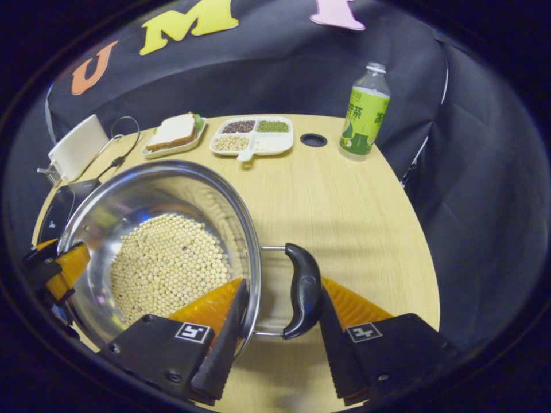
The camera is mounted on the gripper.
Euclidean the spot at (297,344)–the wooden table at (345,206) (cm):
20.6
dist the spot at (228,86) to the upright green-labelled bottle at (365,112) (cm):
45.4
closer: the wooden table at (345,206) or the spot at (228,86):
wooden table at (345,206)
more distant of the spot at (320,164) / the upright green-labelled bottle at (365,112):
spot at (320,164)
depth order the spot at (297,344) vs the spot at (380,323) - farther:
spot at (297,344)
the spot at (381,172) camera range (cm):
29.4
